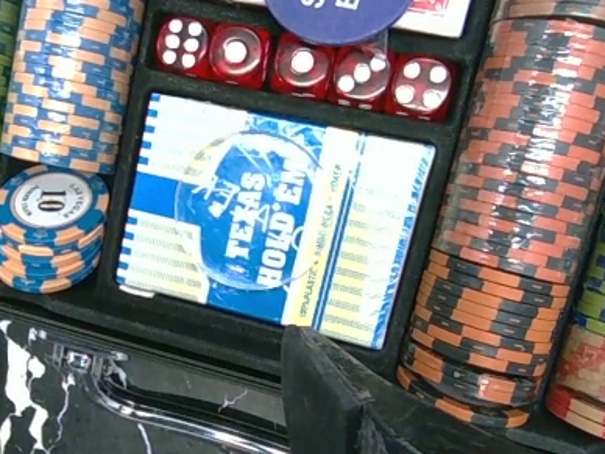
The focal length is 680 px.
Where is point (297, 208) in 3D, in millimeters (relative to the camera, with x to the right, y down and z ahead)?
(-3, -6, 217)

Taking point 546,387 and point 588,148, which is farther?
point 546,387

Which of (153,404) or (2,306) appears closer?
(2,306)

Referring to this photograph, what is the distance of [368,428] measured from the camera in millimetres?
89

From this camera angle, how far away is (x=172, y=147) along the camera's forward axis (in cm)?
21.8

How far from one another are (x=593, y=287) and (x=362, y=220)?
2.62 inches

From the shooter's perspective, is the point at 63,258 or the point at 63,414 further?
the point at 63,414

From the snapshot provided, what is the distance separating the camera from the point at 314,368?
0.115m

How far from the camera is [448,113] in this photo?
216 mm

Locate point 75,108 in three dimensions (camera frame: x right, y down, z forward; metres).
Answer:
(-0.071, -0.037, 0.203)

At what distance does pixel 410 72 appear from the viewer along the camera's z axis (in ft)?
0.700

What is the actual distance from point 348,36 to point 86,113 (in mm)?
82

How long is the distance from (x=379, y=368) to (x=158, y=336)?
0.071 metres

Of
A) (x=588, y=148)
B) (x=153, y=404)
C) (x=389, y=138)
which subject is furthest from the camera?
(x=153, y=404)

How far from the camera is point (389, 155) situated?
21.5cm

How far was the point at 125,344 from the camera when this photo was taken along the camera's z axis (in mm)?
219

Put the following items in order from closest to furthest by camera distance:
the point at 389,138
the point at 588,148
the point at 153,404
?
the point at 588,148 < the point at 389,138 < the point at 153,404

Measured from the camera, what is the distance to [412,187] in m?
0.216

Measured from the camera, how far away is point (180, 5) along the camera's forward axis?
21.9 cm

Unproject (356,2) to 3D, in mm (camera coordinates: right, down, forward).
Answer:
(14, -64, 202)

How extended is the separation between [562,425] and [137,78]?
16.8 centimetres

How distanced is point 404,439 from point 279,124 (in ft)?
0.478

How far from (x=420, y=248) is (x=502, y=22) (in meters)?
0.067
